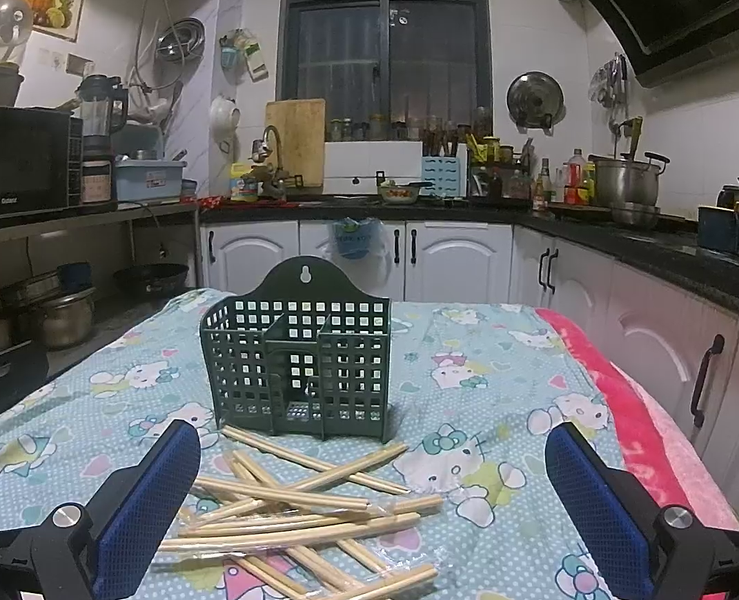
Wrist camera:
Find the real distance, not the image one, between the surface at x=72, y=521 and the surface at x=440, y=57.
2.396 m.
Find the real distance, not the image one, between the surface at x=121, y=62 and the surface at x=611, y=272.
1.935 m.
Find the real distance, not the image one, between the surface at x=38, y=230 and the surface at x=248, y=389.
0.825 m.
